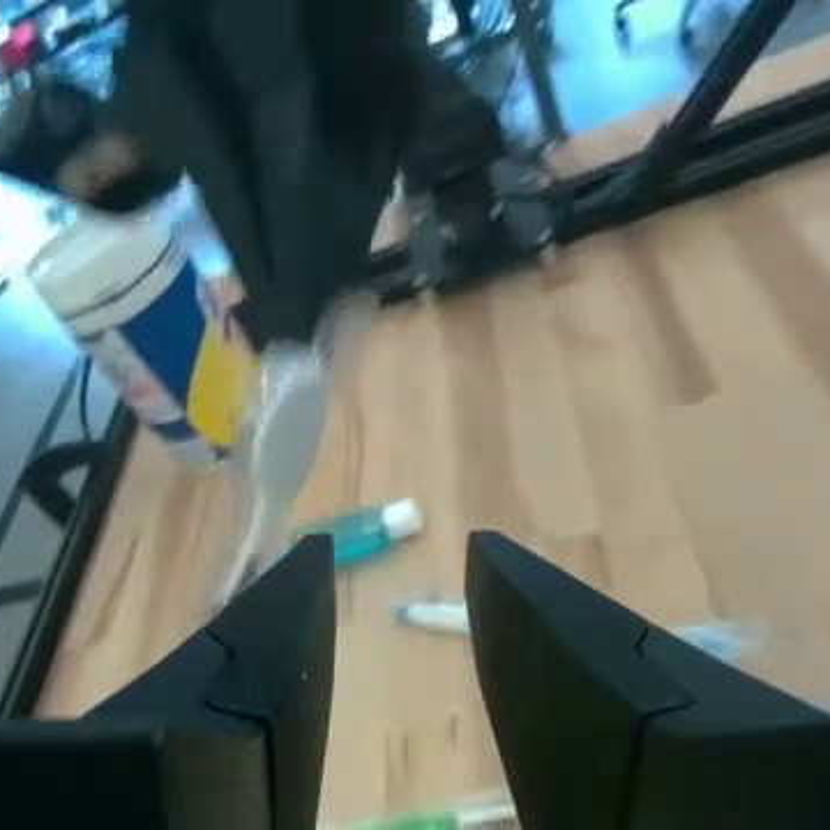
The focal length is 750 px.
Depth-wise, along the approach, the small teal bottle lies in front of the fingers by 13.1 in.
